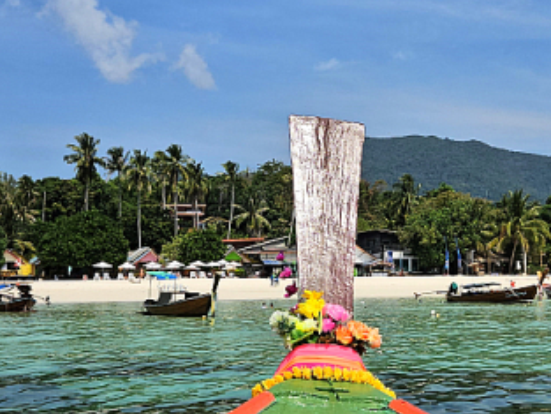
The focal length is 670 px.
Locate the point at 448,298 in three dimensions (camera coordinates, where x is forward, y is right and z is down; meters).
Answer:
(41.48, 10.98, 5.84)

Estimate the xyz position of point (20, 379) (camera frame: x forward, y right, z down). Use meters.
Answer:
(12.93, -4.64, 3.18)

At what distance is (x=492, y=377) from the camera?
38.7 ft

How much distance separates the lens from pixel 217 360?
1516 cm

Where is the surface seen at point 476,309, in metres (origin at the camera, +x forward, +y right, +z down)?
(35.59, 11.02, 5.62)

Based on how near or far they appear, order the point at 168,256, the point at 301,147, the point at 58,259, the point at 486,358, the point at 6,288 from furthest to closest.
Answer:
the point at 168,256 > the point at 58,259 > the point at 6,288 > the point at 486,358 > the point at 301,147

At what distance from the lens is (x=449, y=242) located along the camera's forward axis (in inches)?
2748

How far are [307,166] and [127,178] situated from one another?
79.2 metres

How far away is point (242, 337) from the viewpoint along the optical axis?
2063 cm

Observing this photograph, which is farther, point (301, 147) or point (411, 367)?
point (411, 367)

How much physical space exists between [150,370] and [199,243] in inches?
2241

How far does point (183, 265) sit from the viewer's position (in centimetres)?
6971

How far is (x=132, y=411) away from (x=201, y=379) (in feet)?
9.43

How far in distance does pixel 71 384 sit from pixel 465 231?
62273 mm

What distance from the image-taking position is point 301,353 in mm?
4124

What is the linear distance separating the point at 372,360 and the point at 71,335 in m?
11.3

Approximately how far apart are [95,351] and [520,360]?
34.0 ft

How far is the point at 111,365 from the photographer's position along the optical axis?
14.7m

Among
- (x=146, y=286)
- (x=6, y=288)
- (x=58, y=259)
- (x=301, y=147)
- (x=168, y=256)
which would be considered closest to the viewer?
(x=301, y=147)

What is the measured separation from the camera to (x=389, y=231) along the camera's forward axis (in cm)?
7725

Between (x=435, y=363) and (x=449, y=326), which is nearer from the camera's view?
(x=435, y=363)

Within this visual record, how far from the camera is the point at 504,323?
2537cm
